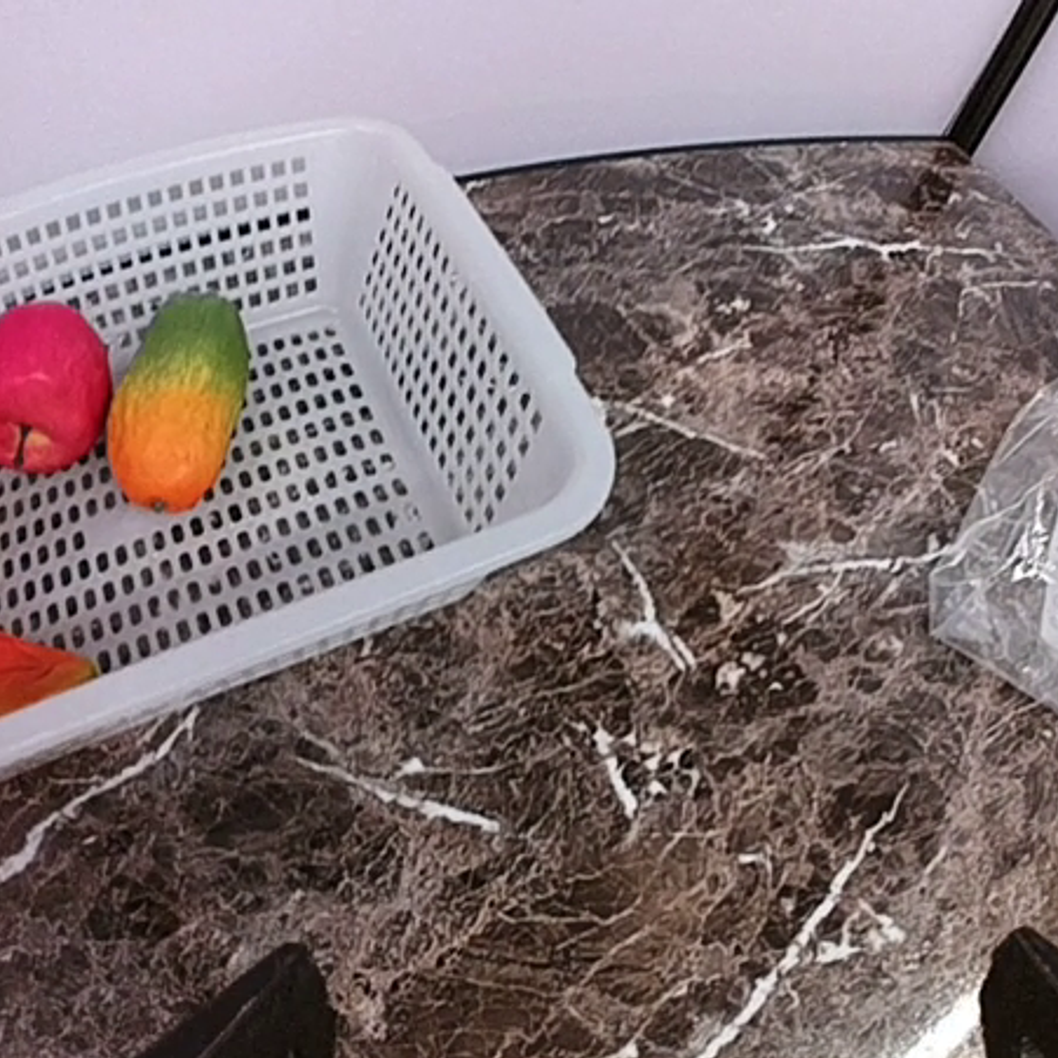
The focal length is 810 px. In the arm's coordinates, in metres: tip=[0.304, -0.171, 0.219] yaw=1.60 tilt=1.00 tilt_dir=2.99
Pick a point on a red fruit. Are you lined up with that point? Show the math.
Red fruit: at (38, 385)
Going straight down, the gripper lands at: (510, 1005)
Gap right in the picture ≈ -0.224 m
Gap up in the picture ≈ 0.204 m
Picture right, in the arm's axes = (cos(yaw), sin(yaw)) = (cos(1.60), sin(1.60)) = (-0.029, 1.000)
Picture up, in the arm's axes = (-sin(yaw), cos(yaw)) = (-1.000, -0.029)
Move = gap right × picture right + gap up × picture up = -0.224 × (-0.029, 1.000) + 0.204 × (-1.000, -0.029) = (-0.198, -0.230) m
Target = tip + move = (0.304, -0.171) + (-0.198, -0.230) = (0.106, -0.401) m
Distance to move = √((-0.198)² + (-0.230)²) = 0.303 m
Lined up (within 0.02 m)? 0.303 ≥ 0.02, so no
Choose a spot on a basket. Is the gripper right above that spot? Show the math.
Basket: at (423, 444)
Going straight down, the gripper lands at: (510, 1005)
Gap right in the picture ≈ -0.055 m
Gap up in the picture ≈ 0.233 m
Picture right, in the arm's axes = (cos(yaw), sin(yaw)) = (cos(1.60), sin(1.60)) = (-0.029, 1.000)
Picture up, in the arm's axes = (-sin(yaw), cos(yaw)) = (-1.000, -0.029)
Move = gap right × picture right + gap up × picture up = -0.055 × (-0.029, 1.000) + 0.233 × (-1.000, -0.029) = (-0.231, -0.062) m
Target = tip + move = (0.304, -0.171) + (-0.231, -0.062) = (0.073, -0.233) m
Distance to move = √((-0.231)² + (-0.062)²) = 0.239 m
Lined up (within 0.02 m)? 0.239 ≥ 0.02, so no
